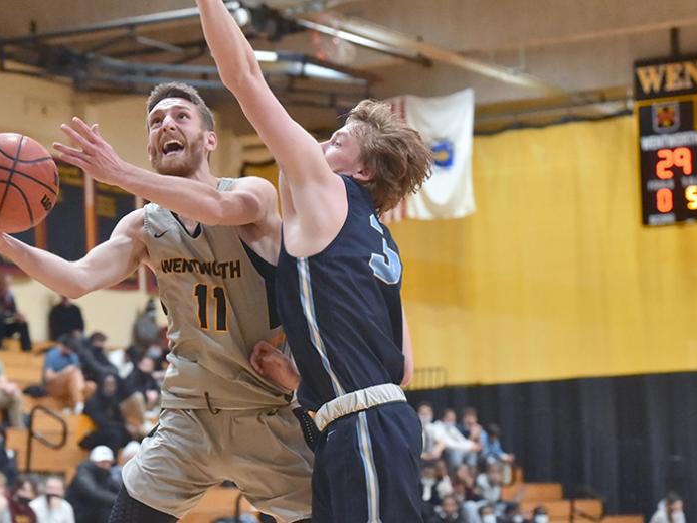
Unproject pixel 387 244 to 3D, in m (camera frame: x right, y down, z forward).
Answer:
(0.13, -0.06, 4.31)

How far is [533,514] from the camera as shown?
688 inches

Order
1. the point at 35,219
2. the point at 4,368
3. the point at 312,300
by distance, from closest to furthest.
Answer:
1. the point at 312,300
2. the point at 35,219
3. the point at 4,368

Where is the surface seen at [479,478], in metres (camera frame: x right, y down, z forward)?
(1.84, 3.05, 17.87)

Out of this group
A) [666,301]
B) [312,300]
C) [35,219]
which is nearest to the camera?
[312,300]

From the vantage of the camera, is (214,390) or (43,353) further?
(43,353)

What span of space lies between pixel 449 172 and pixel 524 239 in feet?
10.0

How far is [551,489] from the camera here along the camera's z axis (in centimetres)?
1925

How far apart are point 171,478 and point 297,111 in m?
15.3

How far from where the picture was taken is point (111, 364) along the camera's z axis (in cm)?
1583

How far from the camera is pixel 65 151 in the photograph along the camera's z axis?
13.3 feet

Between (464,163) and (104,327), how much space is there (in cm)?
573

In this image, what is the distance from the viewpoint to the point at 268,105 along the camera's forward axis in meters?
3.99

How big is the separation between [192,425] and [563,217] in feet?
48.3

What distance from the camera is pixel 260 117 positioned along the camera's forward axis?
399 cm

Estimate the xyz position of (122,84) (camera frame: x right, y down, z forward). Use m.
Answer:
(-3.13, -2.44, 17.52)

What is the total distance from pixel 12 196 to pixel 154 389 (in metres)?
11.3

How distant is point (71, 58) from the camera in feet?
53.4

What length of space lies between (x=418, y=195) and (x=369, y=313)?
12701mm

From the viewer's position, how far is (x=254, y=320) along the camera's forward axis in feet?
16.0

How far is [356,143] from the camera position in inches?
174

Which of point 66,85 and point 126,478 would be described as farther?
point 66,85
